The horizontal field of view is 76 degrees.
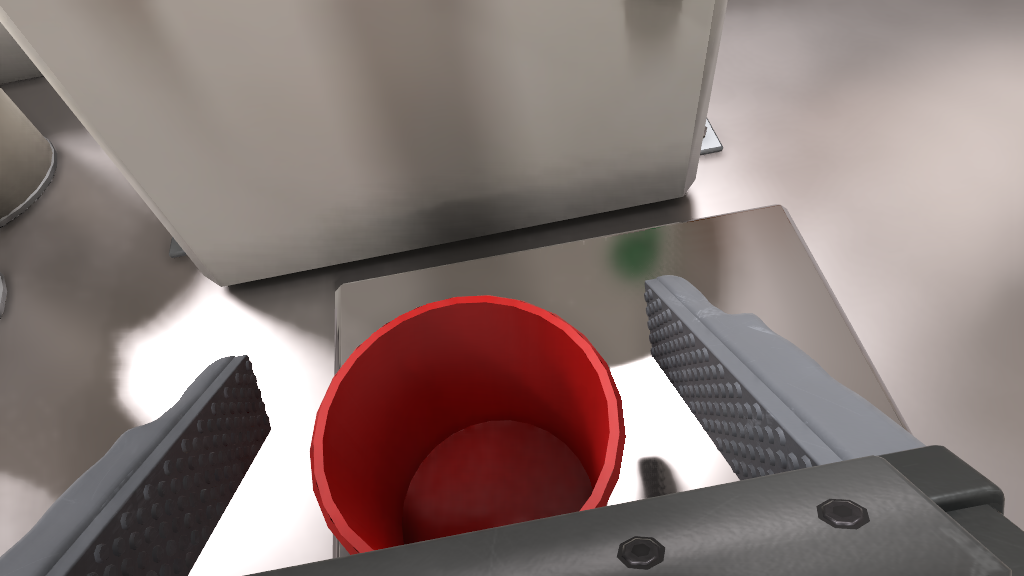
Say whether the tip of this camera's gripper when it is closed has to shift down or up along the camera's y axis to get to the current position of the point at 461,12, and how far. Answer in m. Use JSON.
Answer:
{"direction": "up", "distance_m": 0.118}

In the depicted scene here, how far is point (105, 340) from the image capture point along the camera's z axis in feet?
1.084

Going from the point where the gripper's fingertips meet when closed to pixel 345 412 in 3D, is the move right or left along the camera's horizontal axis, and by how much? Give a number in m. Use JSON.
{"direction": "left", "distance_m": 0.025}

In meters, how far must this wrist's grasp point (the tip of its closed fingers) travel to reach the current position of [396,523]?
0.057

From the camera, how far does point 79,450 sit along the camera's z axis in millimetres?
295

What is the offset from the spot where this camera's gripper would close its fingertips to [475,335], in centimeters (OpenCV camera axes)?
(0.6, -0.6, -0.4)

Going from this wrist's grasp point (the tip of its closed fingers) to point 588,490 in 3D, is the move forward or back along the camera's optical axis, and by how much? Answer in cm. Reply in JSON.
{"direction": "forward", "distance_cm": 2.0}

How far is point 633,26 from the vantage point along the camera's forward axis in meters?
0.252

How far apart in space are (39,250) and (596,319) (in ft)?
1.082

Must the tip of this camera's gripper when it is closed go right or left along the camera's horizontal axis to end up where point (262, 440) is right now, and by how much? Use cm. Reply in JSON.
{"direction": "left", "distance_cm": 5.2}

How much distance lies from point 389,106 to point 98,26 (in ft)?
0.329

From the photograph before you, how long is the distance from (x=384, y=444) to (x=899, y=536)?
0.484ft

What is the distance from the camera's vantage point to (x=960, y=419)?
0.264 m

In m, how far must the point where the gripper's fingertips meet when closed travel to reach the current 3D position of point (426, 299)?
0.077

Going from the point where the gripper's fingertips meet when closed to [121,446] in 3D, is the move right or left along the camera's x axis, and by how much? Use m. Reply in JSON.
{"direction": "left", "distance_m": 0.065}

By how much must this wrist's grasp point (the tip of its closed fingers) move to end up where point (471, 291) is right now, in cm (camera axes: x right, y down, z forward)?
(0.0, -1.8, 7.3)

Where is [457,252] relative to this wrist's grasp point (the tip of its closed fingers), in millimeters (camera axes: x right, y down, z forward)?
(-13, -38, 157)

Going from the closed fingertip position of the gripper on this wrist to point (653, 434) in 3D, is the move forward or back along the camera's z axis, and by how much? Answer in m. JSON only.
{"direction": "forward", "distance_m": 0.032}

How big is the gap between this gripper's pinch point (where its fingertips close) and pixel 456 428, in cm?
4.4

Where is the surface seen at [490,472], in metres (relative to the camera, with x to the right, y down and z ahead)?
(-0.007, 0.060, 0.210)
